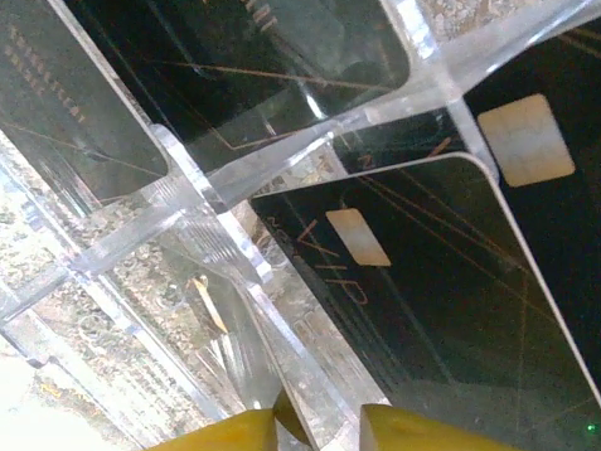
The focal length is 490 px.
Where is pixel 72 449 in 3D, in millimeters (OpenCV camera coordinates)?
(-65, 64, 139)

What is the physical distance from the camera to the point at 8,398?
0.132 meters

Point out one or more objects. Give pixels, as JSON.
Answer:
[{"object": "clear acrylic rack", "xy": [198, 180]}]

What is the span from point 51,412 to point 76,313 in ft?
0.097

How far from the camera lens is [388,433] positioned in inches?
3.01

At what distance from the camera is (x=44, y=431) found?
13.6cm

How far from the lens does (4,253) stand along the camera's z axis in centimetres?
12.7

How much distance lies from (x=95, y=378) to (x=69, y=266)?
3.3 cm

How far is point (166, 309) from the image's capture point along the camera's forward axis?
14.1 cm

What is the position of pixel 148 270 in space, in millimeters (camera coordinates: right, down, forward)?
(-42, 12, 137)

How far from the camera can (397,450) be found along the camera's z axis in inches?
2.79

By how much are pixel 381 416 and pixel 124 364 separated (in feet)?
0.281

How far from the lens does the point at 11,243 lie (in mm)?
127

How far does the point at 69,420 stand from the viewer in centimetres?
13.8

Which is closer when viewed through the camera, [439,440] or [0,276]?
[439,440]

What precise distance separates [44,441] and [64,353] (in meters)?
0.027

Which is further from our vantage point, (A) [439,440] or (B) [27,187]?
(B) [27,187]
